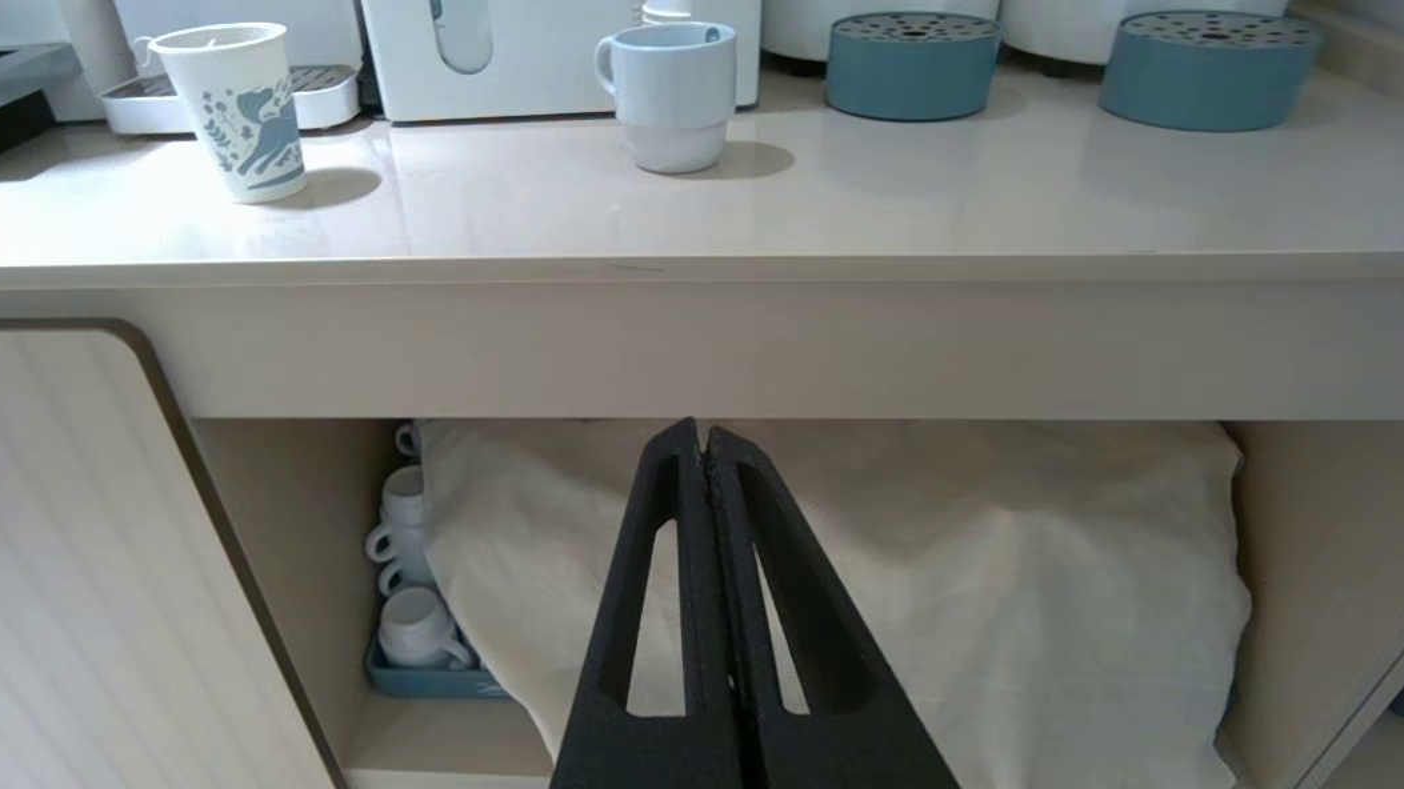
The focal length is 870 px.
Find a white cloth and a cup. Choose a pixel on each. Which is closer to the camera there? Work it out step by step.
White cloth: at (1027, 537), depth ≈ 69.3 cm
Cup: at (664, 61), depth ≈ 49.8 cm
Comparison: 49.8 < 69.3
Closer: cup
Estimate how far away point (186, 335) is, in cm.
50.2
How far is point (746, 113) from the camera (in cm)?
64.0
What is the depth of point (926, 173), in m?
0.53
